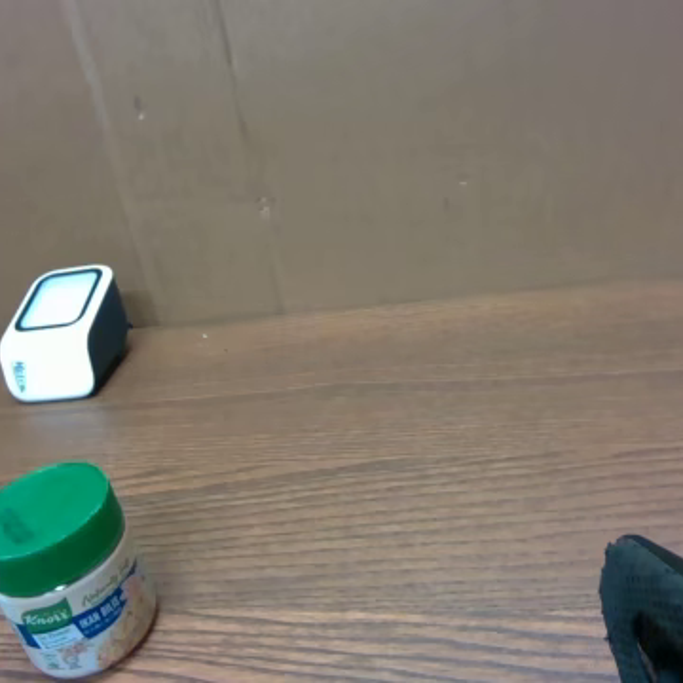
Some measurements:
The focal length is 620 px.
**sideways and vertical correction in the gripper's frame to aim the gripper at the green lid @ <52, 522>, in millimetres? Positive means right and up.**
-117, -119

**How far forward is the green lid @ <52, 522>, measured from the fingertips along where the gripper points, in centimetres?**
14.5

